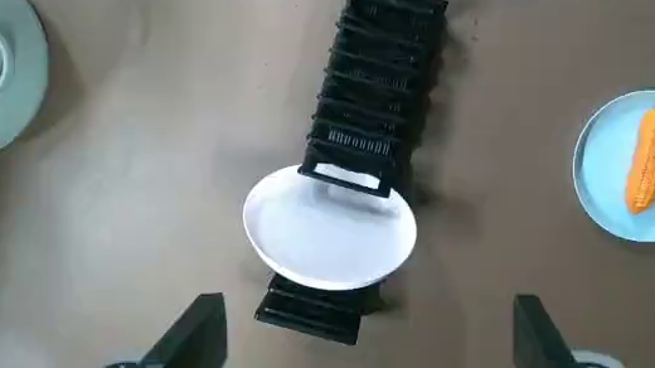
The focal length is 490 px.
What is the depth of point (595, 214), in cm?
59.9
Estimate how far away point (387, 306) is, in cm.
62.1
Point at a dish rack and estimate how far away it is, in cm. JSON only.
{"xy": [368, 120], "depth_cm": 57.7}
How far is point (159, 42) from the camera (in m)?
0.61
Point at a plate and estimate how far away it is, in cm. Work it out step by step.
Location: (606, 141)
Opposite edges: (649, 91), (649, 241)
Apparent size = 241 - 91 = 150 px
Real size ≈ 18.5 cm
Depth = focal length · real size / apparent size = 490 · 18.5 / 150 = 60.4 cm
